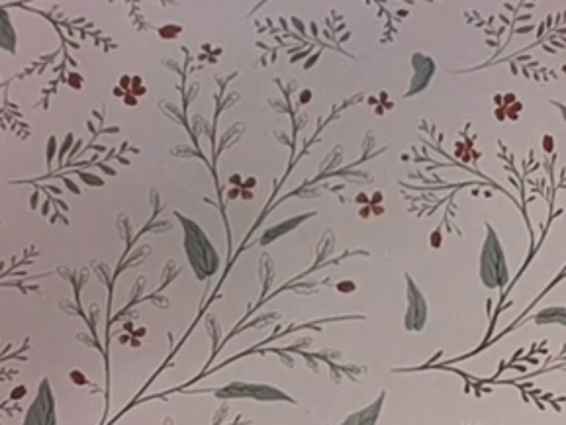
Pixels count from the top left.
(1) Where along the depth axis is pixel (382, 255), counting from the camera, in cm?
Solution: 31.3
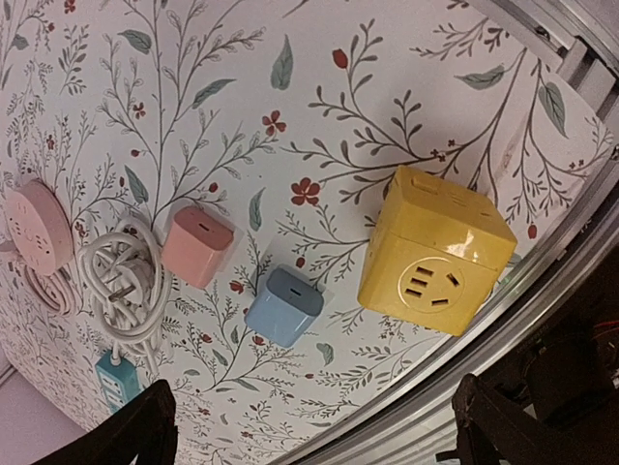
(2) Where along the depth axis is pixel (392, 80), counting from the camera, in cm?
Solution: 16.1
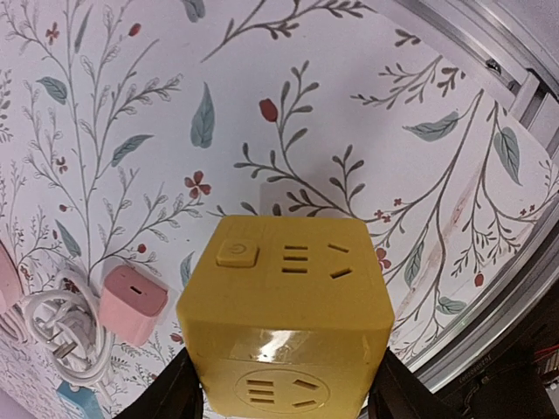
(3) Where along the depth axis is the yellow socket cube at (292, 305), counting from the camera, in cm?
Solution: 7.5
